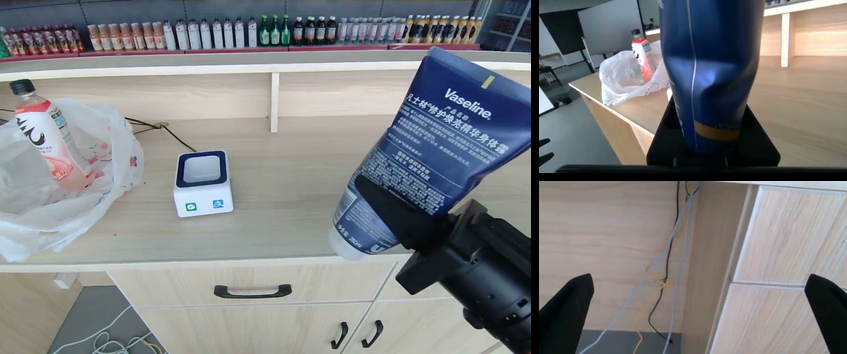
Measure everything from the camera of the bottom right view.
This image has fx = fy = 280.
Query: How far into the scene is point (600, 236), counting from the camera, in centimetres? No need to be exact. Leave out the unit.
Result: 87
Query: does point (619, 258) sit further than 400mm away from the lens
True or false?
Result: true
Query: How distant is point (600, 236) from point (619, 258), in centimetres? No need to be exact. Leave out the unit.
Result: 10
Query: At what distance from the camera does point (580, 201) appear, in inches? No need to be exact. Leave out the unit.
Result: 31
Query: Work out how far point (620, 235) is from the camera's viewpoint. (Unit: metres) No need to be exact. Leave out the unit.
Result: 0.86
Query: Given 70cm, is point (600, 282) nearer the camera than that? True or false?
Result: false
